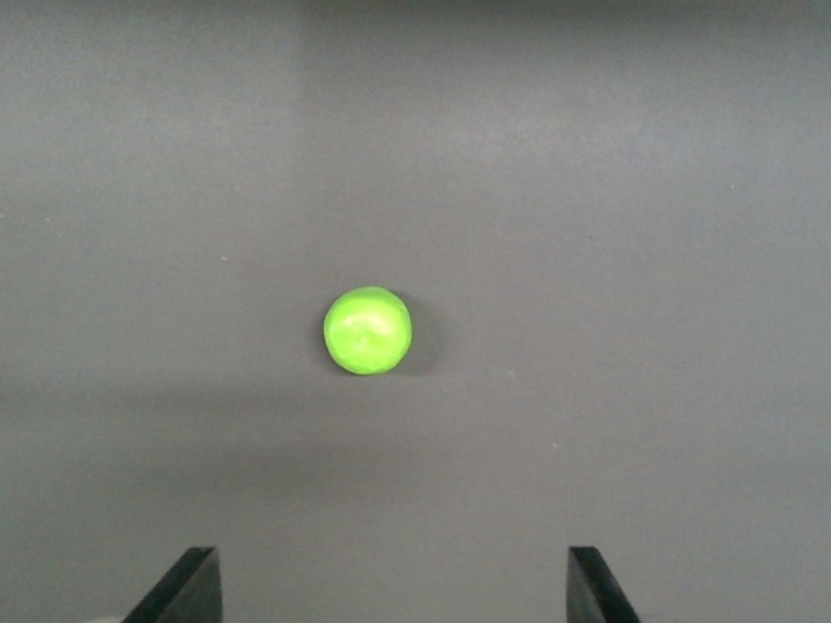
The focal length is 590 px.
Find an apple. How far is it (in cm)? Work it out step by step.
Pixel: (367, 329)
Edge pixels: (323, 330), (413, 330)
Size in pixels = 413 − 323 = 90 px
True size ≈ 7.8 cm
Depth = focal length × true size ÷ size in pixels = 590 × 7.8 ÷ 90 = 51.1 cm
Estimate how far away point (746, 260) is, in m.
0.549
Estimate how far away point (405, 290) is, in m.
0.558
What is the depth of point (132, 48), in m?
0.511
